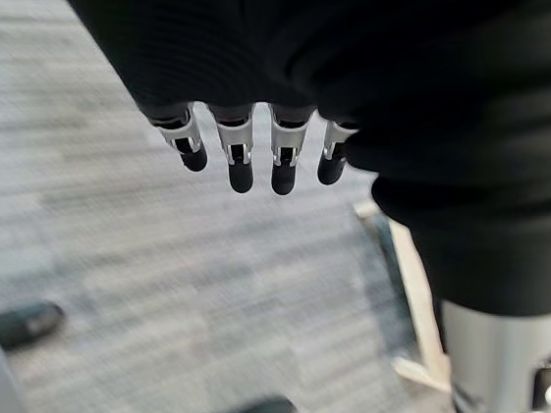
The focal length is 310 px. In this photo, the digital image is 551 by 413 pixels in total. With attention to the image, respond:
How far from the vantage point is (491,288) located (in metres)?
0.066

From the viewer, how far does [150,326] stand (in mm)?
494

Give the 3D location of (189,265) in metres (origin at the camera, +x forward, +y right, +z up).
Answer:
(0.527, -0.150, -0.103)

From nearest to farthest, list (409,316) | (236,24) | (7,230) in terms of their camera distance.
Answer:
(236,24) < (7,230) < (409,316)

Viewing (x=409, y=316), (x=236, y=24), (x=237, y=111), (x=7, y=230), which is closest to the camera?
(x=236, y=24)

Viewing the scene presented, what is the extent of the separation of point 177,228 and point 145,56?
0.481 m

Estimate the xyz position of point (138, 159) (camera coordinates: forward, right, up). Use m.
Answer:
(0.526, -0.233, 0.080)

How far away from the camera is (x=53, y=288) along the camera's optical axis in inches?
18.00

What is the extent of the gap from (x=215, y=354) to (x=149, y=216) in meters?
0.263

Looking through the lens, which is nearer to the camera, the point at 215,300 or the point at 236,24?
the point at 236,24

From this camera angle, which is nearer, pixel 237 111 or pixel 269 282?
pixel 237 111

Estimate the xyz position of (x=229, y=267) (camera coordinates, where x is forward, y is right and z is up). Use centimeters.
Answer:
(55.2, -8.4, -11.1)

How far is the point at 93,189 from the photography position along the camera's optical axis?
0.499 m

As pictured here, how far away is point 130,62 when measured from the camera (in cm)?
7.8

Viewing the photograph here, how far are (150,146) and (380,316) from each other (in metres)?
0.581

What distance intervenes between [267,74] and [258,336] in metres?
0.550

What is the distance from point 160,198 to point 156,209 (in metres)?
0.020

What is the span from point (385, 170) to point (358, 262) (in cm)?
63.0

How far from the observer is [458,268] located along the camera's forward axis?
6.8 cm

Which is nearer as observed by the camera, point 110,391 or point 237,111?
point 237,111

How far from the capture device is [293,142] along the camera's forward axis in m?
0.161

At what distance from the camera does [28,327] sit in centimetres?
43.0

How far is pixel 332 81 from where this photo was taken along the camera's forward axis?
62 millimetres
